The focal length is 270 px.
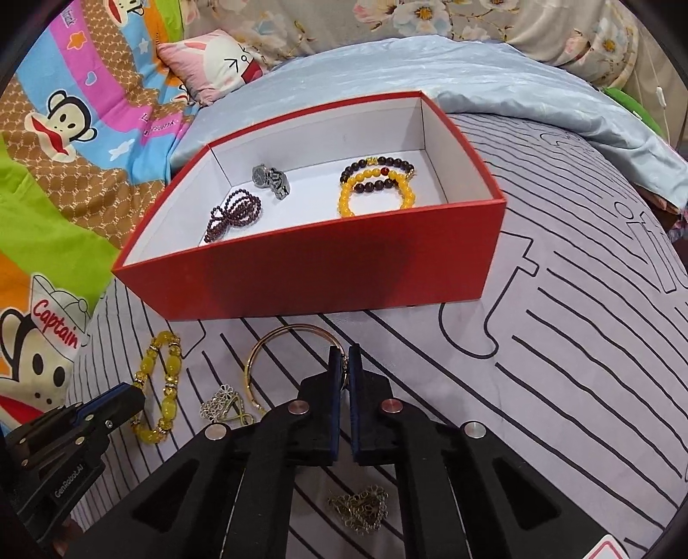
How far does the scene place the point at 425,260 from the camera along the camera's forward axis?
0.365 feet

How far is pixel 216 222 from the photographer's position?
239mm

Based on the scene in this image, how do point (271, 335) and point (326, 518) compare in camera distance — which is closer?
point (326, 518)

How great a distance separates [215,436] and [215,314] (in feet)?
0.38

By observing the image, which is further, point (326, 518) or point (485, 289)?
point (485, 289)

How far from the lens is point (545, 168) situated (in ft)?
0.61

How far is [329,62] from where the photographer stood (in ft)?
2.01

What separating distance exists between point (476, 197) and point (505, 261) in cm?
5.4

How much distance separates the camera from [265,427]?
0.07m

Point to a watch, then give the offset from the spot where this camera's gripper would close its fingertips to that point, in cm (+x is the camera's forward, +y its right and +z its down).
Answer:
(271, 179), offset (10.9, -7.3, -14.4)

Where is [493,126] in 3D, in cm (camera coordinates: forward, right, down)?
(24.9, 18.4, -20.4)

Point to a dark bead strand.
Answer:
(234, 215)

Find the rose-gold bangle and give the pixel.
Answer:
[275, 344]

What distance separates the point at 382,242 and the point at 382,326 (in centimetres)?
5.5

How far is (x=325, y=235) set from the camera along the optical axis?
0.10 meters

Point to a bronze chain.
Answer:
(359, 508)

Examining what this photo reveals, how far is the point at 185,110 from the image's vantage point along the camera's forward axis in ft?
1.64

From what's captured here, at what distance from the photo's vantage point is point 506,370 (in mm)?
110

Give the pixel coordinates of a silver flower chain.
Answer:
(224, 404)

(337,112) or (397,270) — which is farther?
(337,112)

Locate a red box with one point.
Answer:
(327, 280)

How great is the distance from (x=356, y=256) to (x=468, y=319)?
7.1cm

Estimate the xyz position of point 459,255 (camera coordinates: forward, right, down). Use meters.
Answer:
(0.107, 0.049, -0.015)
